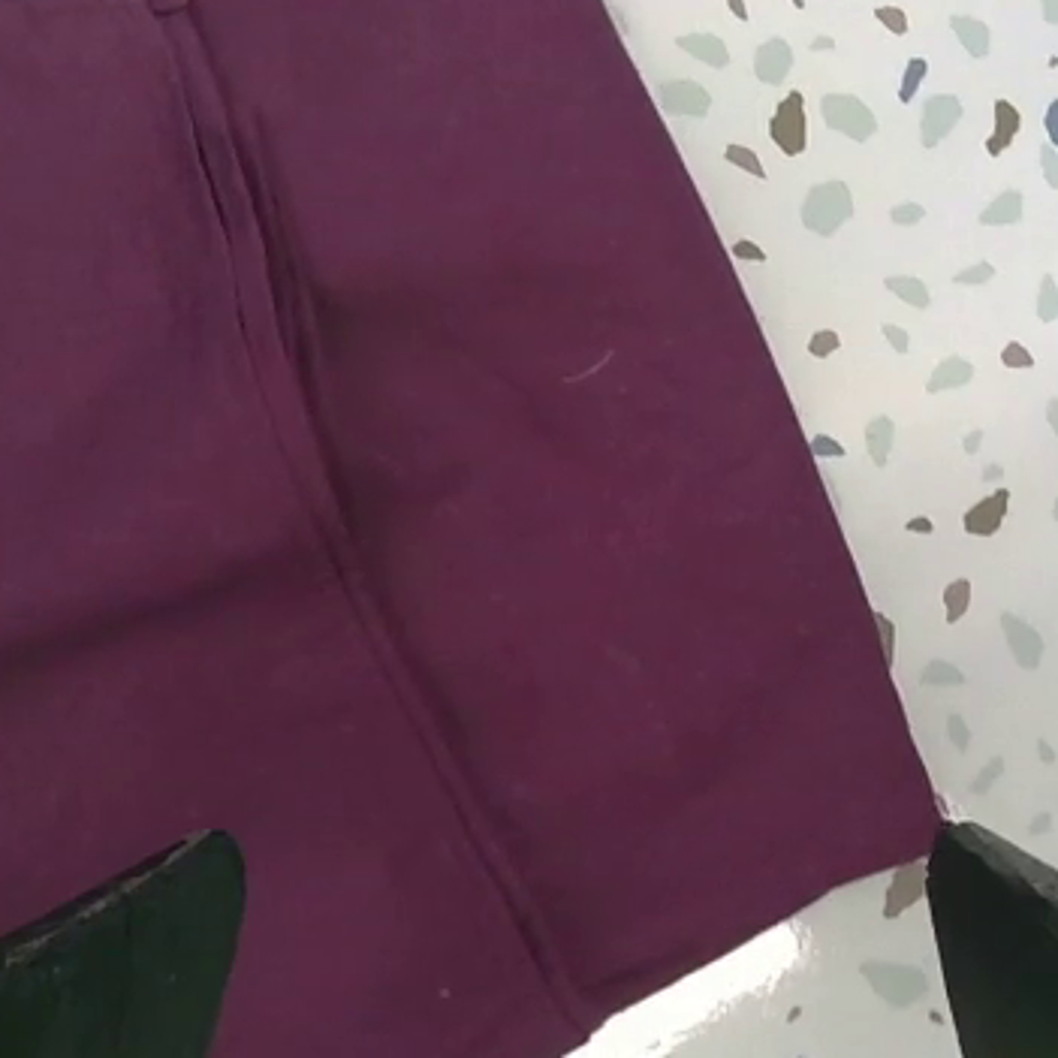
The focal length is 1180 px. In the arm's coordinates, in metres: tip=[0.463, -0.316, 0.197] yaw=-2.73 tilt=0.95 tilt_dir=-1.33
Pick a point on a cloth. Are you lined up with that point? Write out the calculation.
Cloth: at (206, 426)
Spot straight below the gripper: (464, 792)
Offset right in the picture ≈ -0.068 m
Offset up in the picture ≈ 0.093 m
Picture right, in the arm's axes = (cos(yaw), sin(yaw)) = (cos(-2.73), sin(-2.73)) = (-0.916, -0.400)
Picture up, in the arm's axes = (-sin(yaw), cos(yaw)) = (0.400, -0.916)
Move = offset right * picture right + offset up * picture up = -0.068 * (-0.916, -0.400) + 0.093 * (0.400, -0.916) = (0.099, -0.058) m
Target = tip + move = (0.463, -0.316) + (0.099, -0.058) = (0.562, -0.374) m
Length of the move = sqrt(0.099^2 + (-0.058)^2) = 0.115 m
Lined up (within 0.02 m)? 0.115 >= 0.02, so no
